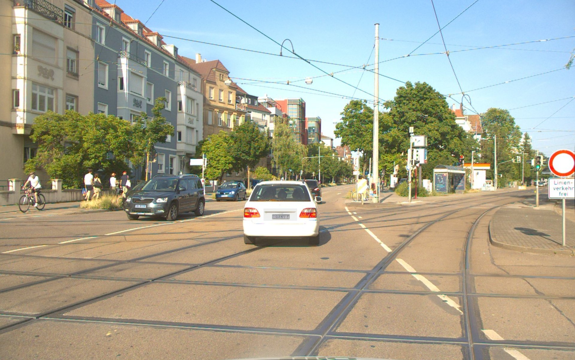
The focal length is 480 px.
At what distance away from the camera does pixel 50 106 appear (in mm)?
34091

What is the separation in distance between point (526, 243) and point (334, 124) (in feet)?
156

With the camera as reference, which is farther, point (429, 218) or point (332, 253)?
point (429, 218)

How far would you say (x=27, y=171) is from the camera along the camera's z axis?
29308mm

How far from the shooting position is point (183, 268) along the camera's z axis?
27.7 ft

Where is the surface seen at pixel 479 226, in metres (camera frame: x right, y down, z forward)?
(6.74, 1.70, 17.36)

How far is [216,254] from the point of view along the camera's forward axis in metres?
10.2

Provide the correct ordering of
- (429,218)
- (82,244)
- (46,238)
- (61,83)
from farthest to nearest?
(61,83), (429,218), (46,238), (82,244)

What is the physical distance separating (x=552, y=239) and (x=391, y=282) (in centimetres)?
715

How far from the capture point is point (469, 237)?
46.1 feet

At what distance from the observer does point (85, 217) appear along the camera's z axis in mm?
19719

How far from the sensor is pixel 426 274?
821cm

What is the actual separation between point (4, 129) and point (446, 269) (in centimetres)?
2990

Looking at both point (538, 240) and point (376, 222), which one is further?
point (376, 222)

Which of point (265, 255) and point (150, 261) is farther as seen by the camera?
point (265, 255)

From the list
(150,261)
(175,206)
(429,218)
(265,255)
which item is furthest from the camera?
(429,218)

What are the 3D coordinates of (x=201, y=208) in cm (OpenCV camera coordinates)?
(-385, 128, 2053)

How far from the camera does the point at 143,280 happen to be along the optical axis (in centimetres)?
752

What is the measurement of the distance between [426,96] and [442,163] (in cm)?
876

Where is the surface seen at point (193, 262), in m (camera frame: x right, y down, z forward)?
(-1.86, 1.53, 9.15)

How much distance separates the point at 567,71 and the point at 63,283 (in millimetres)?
36401

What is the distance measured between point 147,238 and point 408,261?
266 inches

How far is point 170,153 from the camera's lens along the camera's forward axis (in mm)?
54149
